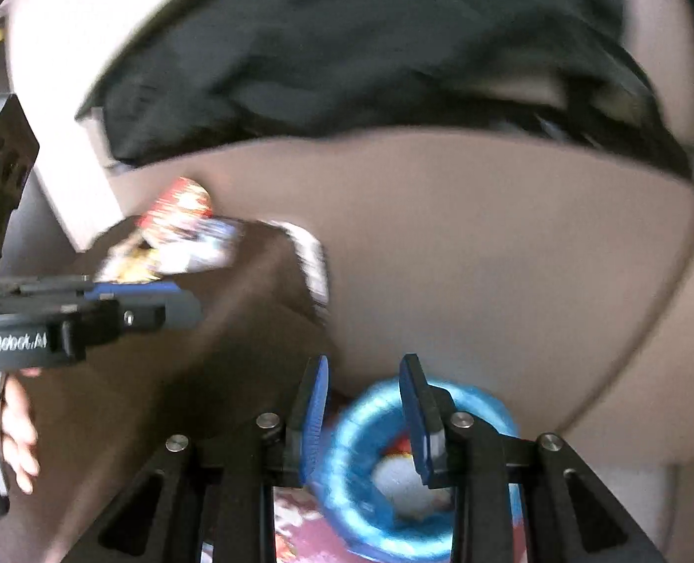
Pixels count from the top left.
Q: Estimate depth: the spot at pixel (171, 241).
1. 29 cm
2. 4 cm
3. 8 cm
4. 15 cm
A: 1.
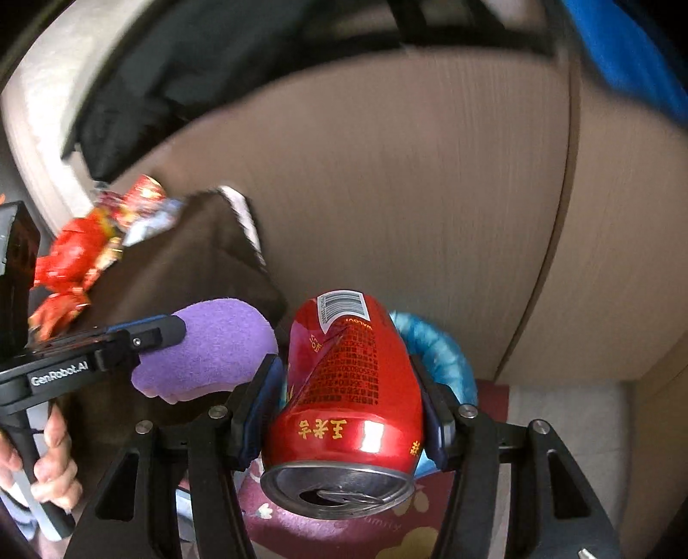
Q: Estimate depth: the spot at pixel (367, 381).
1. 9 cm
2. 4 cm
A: 1.
